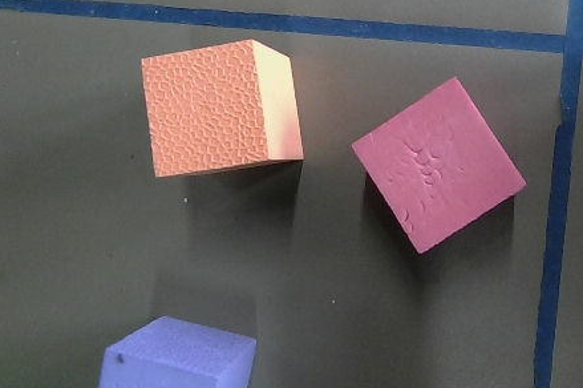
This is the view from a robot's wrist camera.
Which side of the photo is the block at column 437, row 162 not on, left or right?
left

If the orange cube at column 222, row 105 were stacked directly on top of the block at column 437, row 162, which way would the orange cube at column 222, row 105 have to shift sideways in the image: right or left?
right

